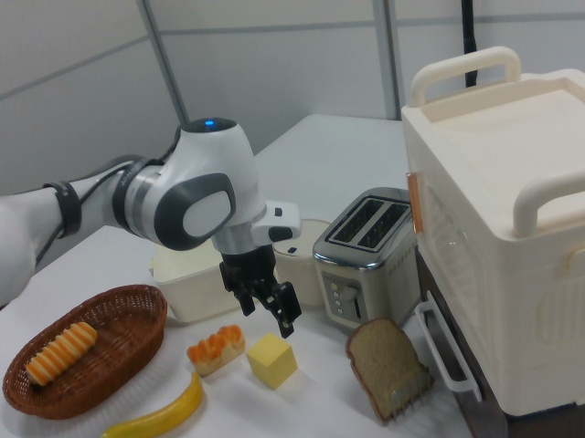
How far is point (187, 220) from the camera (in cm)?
64.5
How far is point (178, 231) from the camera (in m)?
0.64
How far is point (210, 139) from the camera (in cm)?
66.6
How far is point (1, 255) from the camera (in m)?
0.50
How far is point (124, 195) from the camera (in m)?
0.67
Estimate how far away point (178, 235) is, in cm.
64.7
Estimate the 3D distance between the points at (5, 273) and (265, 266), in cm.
36.0
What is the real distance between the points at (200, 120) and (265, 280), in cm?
24.4
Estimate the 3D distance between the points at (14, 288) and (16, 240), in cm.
4.5
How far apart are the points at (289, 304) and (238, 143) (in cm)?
24.6
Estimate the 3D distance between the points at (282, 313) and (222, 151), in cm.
26.0
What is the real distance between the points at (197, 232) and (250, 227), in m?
0.10
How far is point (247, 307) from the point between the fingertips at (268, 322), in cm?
4.5
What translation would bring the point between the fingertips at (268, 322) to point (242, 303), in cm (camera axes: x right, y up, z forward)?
-4.1, 2.9, 1.0
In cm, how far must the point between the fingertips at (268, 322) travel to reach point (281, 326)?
5.7
